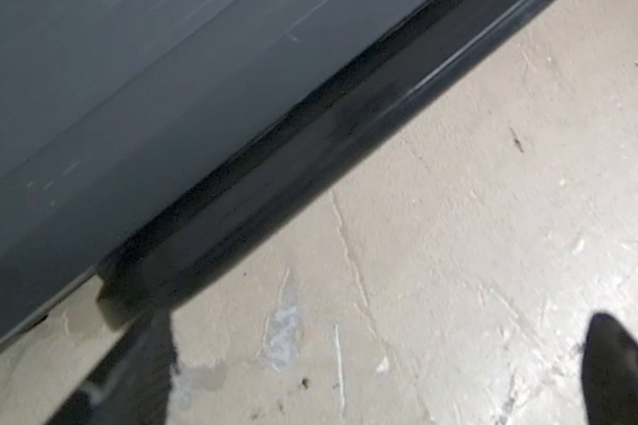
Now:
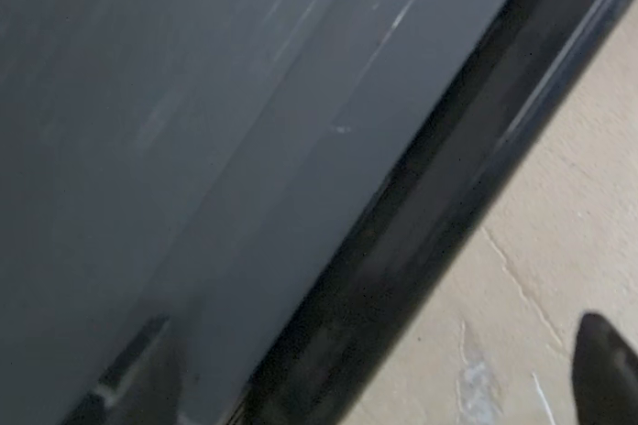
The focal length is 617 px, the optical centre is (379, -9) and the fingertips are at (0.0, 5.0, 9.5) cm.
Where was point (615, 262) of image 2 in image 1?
[430, 247]
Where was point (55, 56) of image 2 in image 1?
out of view
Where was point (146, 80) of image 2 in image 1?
out of view
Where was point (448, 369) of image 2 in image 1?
[263, 307]
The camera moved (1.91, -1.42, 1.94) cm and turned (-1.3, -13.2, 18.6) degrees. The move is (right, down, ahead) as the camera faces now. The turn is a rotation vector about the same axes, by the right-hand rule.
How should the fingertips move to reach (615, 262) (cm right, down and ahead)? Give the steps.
Match in image 1: (430, 247)
Lens distortion: small
Without the rotation = (430, 247) rotated by (1.3, 13.2, -18.6) degrees = (658, 192)
Disparity in y = 192 − 262 = -70 px
Pixels from centre = 192 − (-9) = 201 px
Depth = (focal length × move down − pixels from centre × move ahead) / disparity = (617 × (-1.42) − 201 × 1.94) / (-70) = (-876.14 − 389.94) / (-70) = -1266.08 / (-70) = 18.1 cm
Right of the camera ≈ 7.0 cm
Down from the camera ≈ 7.5 cm
From the fingertips = (right, down, depth) − fingertips = (7.0, 7.5, 18.1) − (0.0, 5.0, 9.5) = (7.0, 2.5, 8.6) cm
Would the fingertips close on that exact spot? no
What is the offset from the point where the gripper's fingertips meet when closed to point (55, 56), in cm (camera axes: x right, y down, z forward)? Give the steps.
Match in image 1: out of view, so can't triangulate
Estimated depth ≈ 10.7 cm
Right of the camera = (x − centre x) × depth / focal length = (55 − 379) × 10.7 / 617 = -5.6 cm
Down from the camera = (y − centre y) × depth / focal length = (56 − (-9)) × 10.7 / 617 = 1.1 cm
From the fingertips = (right, down, depth) − fingertips = (-5.6, 1.1, 10.7) − (0.0, 5.0, 9.5) = (-5.6, -3.9, 1.2) cm
Would the fingertips close on that exact spot? no
